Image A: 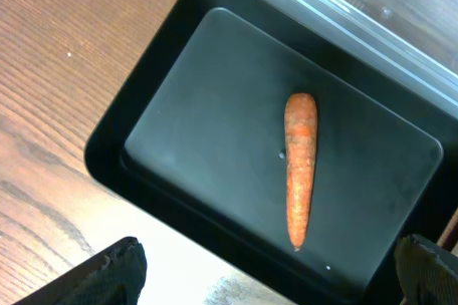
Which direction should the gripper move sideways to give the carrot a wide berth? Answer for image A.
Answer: Left.
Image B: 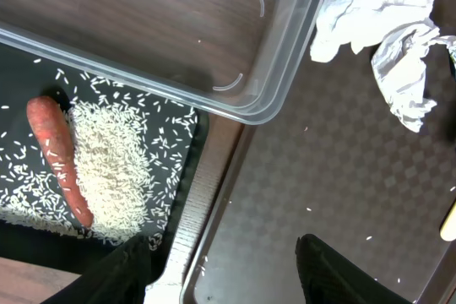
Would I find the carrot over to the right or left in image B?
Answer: Left.
